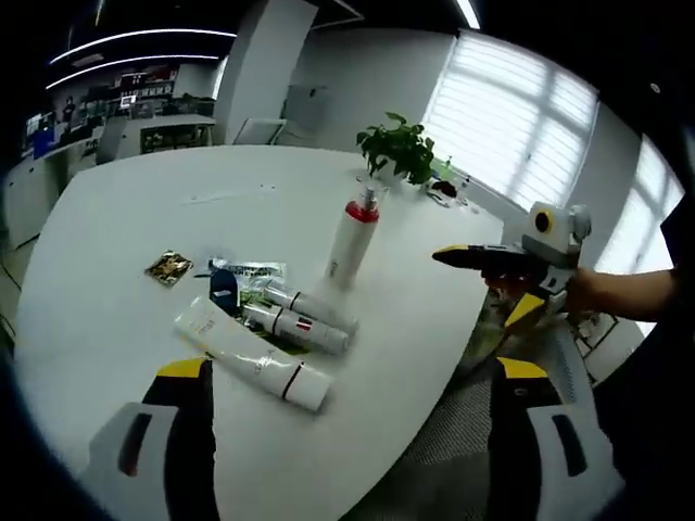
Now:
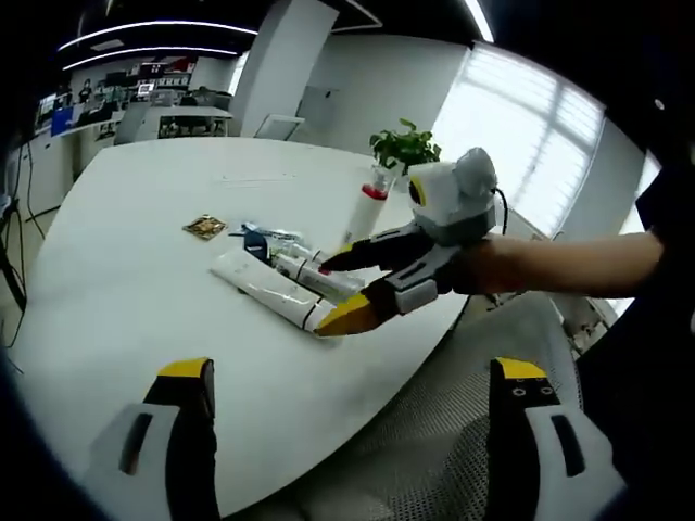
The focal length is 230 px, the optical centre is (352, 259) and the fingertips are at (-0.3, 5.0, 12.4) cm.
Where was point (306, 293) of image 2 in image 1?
[285, 356]
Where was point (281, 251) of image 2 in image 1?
[254, 294]
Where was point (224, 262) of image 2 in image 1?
[186, 320]
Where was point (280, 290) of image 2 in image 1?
[253, 354]
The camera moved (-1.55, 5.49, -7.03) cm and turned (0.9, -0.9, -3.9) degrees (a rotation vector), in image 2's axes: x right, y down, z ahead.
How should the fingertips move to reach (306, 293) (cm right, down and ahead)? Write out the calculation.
Match in image 1: (285, 356)
Lens distortion: too large to triangulate
Estimated depth ~ 27.0 cm
Right of the camera = (x - centre x) * depth / focal length = (306 - 352) * 27.0 / 230 = -5.4 cm
Down from the camera = (y - centre y) * depth / focal length = (293 - 259) * 27.0 / 230 = 4.0 cm
Offset = (right, down, depth) - fingertips = (-5.4, 4.0, 27.0) - (-0.3, 5.0, 12.4) = (-5.1, -1.0, 14.6) cm
Would the fingertips close on that exact spot? no
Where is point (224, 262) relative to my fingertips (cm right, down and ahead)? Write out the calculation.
Match in image 1: (186, 320)
Lens distortion: too large to triangulate
Estimated depth ~ 28.6 cm
Right of the camera ~ -18.0 cm
Down from the camera ~ 0.3 cm
Offset = (right, down, depth) - fingertips = (-18.0, 0.3, 28.6) - (-0.3, 5.0, 12.4) = (-17.7, -4.7, 16.2) cm
Would the fingertips close on that exact spot? no
